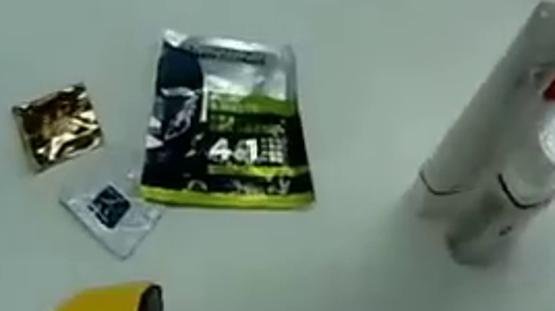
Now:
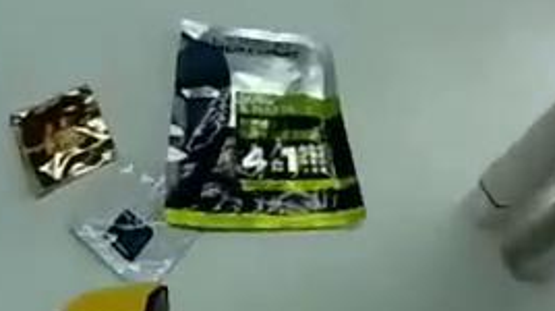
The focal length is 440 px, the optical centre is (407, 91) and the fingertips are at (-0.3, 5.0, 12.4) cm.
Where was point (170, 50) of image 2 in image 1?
[153, 56]
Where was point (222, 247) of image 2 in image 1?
[190, 220]
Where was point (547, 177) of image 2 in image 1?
[476, 164]
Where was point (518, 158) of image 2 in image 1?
[449, 148]
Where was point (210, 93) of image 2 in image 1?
[185, 93]
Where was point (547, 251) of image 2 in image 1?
[482, 235]
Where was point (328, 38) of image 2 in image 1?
[294, 47]
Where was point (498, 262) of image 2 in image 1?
[440, 246]
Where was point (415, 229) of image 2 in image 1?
[361, 213]
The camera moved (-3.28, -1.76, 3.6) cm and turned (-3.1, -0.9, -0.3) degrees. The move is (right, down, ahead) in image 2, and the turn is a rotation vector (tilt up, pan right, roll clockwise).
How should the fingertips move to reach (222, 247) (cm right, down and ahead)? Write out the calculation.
Same point in image 1: (190, 220)
Lens distortion: significant, but it mostly cancels in the depth
Corrected for the turn = (190, 220) rotated by (3.1, 0.9, 0.3) degrees = (201, 193)
Disparity in y = 193 - 247 = -54 px
Pixels from centre = 193 - 91 = 102 px
Depth = (focal length * move down - pixels from centre * move ahead) / disparity = (440 * (-1.76) - 102 * 3.6) / (-54) = (-774.4 - 367.2) / (-54) = -1141.6 / (-54) = 21.1 cm
Right of the camera ≈ -10.0 cm
Down from the camera ≈ 8.4 cm
From the fingertips = (right, down, depth) - fingertips = (-10.0, 8.4, 21.1) - (-0.3, 5.0, 12.4) = (-9.7, 3.4, 8.7) cm
Is that point where the fingertips would close? no
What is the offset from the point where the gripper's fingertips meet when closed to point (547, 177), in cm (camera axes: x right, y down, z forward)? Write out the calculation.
Same point in image 1: (476, 164)
Lens distortion: too large to triangulate
Estimated depth ≈ 24.2 cm
Right of the camera ≈ 8.1 cm
Down from the camera ≈ 5.0 cm
From the fingertips = (right, down, depth) - fingertips = (8.1, 5.0, 24.2) - (-0.3, 5.0, 12.4) = (8.4, 0.0, 11.8) cm
Is that point where the fingertips would close? no
